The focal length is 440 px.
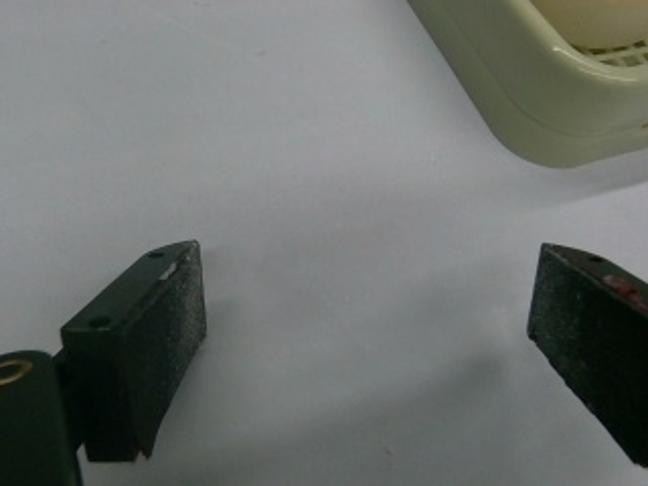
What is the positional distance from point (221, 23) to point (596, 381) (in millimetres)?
155

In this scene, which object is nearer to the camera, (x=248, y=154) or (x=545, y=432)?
(x=545, y=432)

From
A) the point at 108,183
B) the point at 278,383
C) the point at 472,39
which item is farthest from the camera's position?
the point at 472,39

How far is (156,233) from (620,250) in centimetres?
13.1

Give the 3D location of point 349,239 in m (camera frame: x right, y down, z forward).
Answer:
(0.007, -0.001, 0.120)

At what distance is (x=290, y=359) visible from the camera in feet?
0.339

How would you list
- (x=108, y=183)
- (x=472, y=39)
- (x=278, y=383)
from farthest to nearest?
(x=472, y=39)
(x=108, y=183)
(x=278, y=383)

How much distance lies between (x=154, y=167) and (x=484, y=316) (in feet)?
0.325

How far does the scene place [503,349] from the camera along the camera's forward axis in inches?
4.33

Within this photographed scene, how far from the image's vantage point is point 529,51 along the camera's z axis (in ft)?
0.400

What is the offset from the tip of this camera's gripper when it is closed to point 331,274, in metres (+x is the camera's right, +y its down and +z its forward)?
(-0.008, 0.001, 0.002)

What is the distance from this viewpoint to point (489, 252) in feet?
0.403

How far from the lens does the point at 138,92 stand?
137 mm

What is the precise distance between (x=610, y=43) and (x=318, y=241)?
0.112 meters

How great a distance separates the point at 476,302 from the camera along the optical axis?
0.115m

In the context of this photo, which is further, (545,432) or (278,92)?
(278,92)

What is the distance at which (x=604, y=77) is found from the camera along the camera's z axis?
0.114m

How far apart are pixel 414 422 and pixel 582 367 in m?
0.038

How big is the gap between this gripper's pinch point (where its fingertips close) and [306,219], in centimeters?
2.2

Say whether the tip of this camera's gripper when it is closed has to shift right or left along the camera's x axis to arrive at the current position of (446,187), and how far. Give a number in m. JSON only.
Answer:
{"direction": "right", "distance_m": 0.027}

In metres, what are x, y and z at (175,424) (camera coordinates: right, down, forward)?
(-0.032, 0.039, 0.094)

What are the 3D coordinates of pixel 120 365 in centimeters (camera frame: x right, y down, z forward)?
(-2.9, 1.7, 6.1)

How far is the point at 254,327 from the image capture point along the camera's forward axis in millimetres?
106

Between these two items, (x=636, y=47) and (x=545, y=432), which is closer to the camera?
(x=545, y=432)

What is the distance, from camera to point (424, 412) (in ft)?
0.331

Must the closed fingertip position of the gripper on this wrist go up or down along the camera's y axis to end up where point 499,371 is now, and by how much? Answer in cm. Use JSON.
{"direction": "down", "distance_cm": 2.4}

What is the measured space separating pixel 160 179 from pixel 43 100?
47 mm
